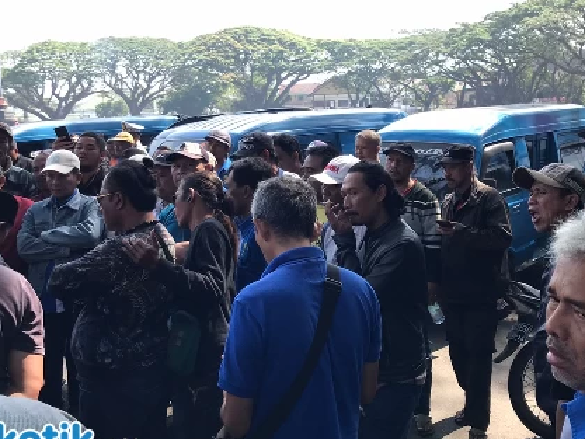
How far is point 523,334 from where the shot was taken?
168 inches

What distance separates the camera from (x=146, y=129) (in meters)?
13.2

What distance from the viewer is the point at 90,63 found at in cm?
5333

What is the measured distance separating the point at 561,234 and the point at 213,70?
5299 centimetres

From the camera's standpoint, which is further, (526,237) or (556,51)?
(556,51)

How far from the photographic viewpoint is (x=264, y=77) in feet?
176

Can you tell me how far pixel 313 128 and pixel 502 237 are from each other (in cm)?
545

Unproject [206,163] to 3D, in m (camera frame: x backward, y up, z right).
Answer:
(-4.73, 0.37, -0.56)

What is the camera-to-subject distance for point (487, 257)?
169 inches

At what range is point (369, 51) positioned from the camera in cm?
4922

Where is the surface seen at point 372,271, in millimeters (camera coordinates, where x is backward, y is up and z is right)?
(-3049, -221, 341)

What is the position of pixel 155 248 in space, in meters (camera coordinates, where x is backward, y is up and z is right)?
(-2.86, -0.12, -0.54)

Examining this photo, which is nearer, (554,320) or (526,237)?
(554,320)

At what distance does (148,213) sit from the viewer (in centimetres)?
322

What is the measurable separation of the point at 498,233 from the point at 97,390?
2428mm

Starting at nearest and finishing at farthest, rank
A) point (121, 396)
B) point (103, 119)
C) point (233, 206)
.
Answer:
point (121, 396) < point (233, 206) < point (103, 119)

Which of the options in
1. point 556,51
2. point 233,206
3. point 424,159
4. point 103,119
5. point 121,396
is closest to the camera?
point 121,396

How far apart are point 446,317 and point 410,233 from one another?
1571 mm

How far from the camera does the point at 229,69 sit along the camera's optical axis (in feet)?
172

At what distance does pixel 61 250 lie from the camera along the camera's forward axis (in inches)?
157

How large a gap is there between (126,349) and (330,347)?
109 centimetres

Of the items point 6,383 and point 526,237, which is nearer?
point 6,383

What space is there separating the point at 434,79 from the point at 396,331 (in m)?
45.6
